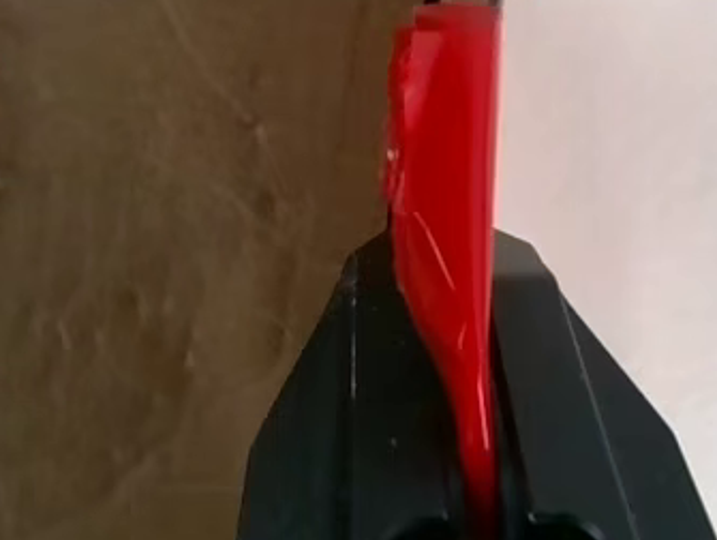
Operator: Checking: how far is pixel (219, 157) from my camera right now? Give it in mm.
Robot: 110 millimeters
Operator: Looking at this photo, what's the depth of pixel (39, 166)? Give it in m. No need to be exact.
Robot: 0.11 meters
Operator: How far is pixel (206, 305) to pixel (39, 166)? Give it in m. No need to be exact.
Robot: 0.03 meters
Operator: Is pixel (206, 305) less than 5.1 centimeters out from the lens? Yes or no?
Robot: No
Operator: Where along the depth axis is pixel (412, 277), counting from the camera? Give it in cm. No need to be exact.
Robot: 7 centimeters
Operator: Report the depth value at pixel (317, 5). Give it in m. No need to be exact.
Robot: 0.11 meters
